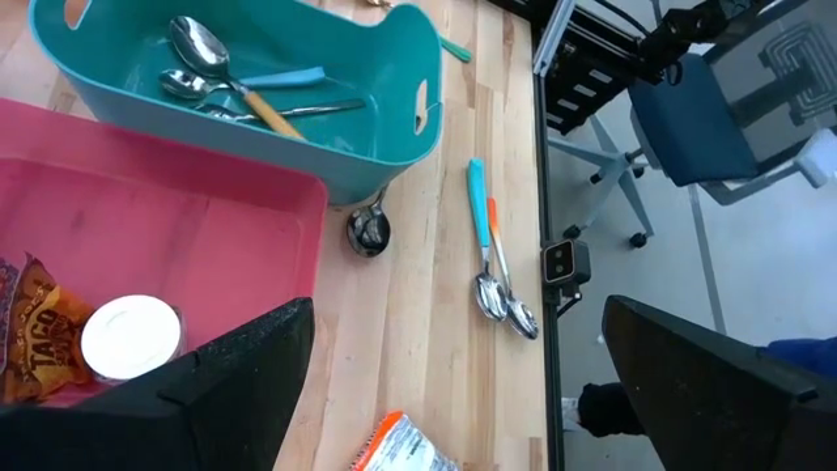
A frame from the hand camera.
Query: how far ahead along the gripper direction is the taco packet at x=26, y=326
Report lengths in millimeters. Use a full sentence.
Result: The forward distance from the fingertips along the approach axis to the taco packet at x=26, y=326 is 84 mm.
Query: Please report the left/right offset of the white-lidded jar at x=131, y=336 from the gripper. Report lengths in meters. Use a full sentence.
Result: Measured sideways from the fingers, the position of the white-lidded jar at x=131, y=336 is 0.162 m left.
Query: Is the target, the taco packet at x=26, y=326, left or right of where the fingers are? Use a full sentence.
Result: Relative to the end effector, the taco packet at x=26, y=326 falls on the left.
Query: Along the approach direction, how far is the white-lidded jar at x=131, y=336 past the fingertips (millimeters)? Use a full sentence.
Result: The axial distance from the jaws to the white-lidded jar at x=131, y=336 is 92 mm.
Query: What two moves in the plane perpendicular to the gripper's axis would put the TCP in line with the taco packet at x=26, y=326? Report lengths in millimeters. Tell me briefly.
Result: Go 207 mm left and 57 mm down.
